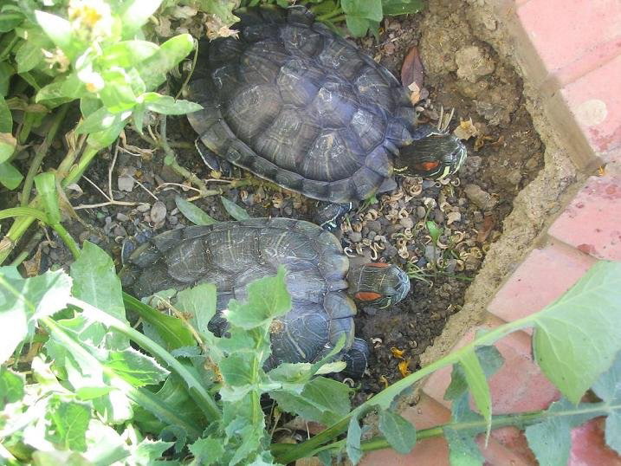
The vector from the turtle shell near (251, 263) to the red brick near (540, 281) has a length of 262 millimetres.
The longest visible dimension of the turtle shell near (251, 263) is 210 millimetres.
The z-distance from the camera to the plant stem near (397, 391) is 652 millimetres.
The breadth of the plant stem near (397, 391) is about 9 millimetres.
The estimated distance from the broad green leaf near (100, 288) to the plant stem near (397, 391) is 244 millimetres.
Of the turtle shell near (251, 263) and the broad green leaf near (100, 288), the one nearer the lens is the broad green leaf.
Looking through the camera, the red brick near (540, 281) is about 749 millimetres away.
